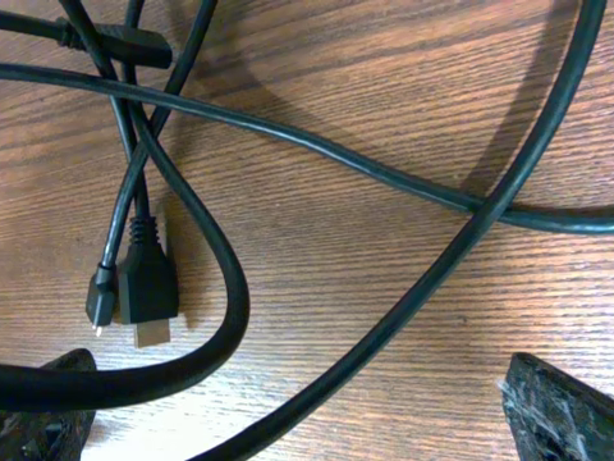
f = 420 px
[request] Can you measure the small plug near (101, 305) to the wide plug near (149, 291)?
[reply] 3.0 centimetres
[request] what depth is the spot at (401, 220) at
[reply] 13.7 centimetres
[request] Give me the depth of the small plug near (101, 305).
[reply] 17.7 centimetres
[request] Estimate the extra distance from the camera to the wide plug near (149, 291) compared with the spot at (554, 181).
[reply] 4.5 centimetres
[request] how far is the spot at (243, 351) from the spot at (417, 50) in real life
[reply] 12.5 centimetres
